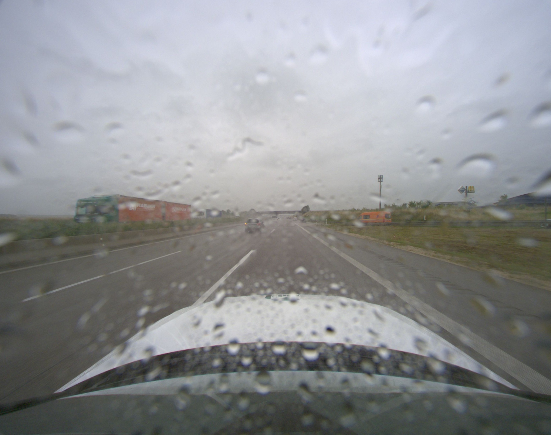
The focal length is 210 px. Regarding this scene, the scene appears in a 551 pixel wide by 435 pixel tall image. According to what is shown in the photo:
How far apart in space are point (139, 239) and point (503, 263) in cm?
1833

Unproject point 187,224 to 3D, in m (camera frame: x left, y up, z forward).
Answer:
(9.61, -0.83, 21.65)

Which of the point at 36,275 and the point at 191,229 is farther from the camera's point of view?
the point at 191,229

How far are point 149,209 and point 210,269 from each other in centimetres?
2453

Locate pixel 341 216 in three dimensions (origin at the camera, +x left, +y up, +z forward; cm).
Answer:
(-1804, -7, 5974)

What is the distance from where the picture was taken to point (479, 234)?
14351 mm

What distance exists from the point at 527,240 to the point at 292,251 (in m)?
12.2

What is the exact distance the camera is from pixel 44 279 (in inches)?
218

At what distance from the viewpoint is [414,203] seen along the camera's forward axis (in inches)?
2156

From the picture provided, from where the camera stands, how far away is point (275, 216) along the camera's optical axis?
5435 centimetres

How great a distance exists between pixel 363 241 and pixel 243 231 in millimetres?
10984

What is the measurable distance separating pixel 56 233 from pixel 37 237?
70 centimetres

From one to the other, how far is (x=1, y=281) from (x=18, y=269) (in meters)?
2.08

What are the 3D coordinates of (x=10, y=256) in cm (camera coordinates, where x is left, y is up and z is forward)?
(977, -143, 750)

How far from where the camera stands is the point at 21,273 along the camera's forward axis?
247 inches

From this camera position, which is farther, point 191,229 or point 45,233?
point 191,229

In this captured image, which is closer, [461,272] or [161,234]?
[461,272]

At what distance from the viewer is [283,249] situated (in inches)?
390

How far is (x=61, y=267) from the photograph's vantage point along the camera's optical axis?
22.7 ft

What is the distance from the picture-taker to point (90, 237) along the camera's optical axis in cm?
1056

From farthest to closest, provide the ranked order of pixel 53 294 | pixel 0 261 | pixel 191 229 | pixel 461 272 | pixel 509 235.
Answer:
pixel 191 229 → pixel 509 235 → pixel 0 261 → pixel 461 272 → pixel 53 294

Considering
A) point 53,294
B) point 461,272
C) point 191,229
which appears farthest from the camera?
point 191,229

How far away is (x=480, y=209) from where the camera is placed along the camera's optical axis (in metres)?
49.5
